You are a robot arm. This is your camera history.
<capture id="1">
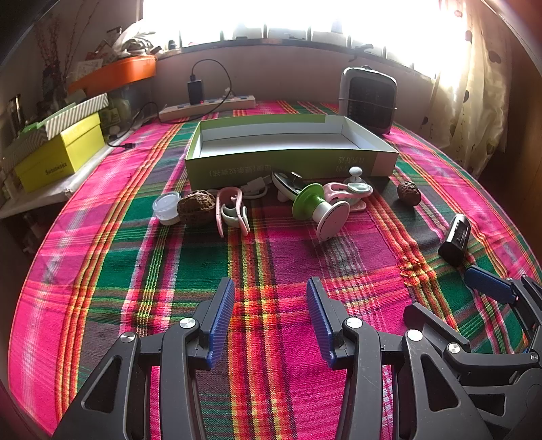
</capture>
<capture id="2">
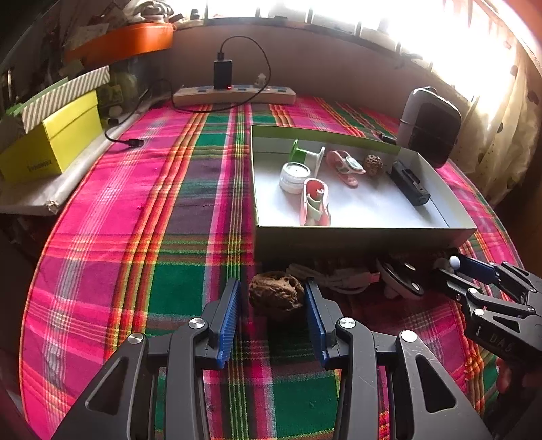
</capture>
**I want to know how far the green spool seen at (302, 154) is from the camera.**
About 191 mm.

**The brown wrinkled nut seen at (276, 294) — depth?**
About 103 mm.

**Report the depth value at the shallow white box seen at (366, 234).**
About 125 mm.

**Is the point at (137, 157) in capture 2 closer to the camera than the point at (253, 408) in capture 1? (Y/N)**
N.

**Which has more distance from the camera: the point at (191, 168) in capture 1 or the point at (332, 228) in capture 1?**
The point at (191, 168) in capture 1.

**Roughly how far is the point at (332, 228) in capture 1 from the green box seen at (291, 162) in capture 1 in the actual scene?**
About 85 mm.

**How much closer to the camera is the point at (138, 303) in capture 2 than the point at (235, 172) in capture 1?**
86 mm.

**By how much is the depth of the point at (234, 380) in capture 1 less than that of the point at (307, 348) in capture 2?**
20 mm.

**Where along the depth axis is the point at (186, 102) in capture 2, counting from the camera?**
About 342 mm.

